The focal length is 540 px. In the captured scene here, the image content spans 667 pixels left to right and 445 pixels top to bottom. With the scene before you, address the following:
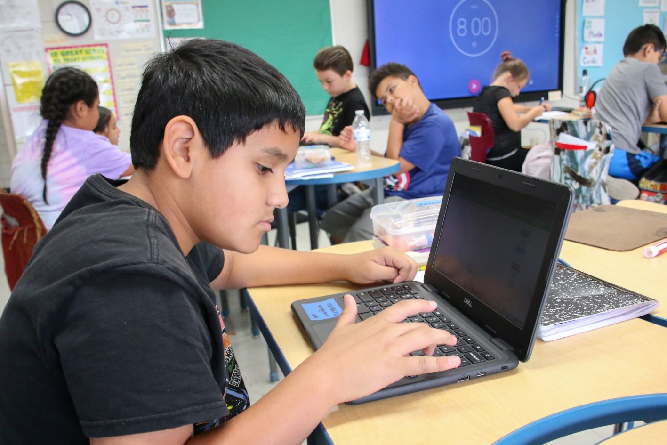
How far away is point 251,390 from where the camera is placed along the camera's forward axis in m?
2.04

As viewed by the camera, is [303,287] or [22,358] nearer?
[22,358]

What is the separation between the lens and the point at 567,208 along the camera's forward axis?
2.18ft

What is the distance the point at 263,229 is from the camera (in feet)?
2.43

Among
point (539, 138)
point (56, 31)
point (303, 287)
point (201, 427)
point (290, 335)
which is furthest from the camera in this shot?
point (539, 138)

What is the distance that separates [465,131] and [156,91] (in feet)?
13.7

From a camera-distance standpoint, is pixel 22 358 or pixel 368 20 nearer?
pixel 22 358

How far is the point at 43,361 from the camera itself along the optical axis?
570mm

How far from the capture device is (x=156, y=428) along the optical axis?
1.68 ft

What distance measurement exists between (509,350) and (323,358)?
273mm

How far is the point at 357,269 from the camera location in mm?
1041

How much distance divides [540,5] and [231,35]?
9.50 ft

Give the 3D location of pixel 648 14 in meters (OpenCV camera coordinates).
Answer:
(3.29, -2.16, 5.62)

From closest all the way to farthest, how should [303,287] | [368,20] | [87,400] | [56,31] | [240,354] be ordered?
[87,400] < [303,287] < [240,354] < [56,31] < [368,20]

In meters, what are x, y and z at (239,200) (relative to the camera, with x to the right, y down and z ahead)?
(-0.12, -0.03, 0.69)

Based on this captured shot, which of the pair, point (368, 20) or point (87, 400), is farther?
point (368, 20)

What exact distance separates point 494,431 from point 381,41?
4.33 m

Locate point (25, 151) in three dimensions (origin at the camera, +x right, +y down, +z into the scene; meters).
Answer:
(-1.33, -0.30, 2.32)

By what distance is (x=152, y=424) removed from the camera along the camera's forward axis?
510mm

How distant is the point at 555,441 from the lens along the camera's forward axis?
166 centimetres

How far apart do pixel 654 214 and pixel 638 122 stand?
2.55m

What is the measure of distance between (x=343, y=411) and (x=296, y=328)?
0.84ft

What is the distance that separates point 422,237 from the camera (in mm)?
1243
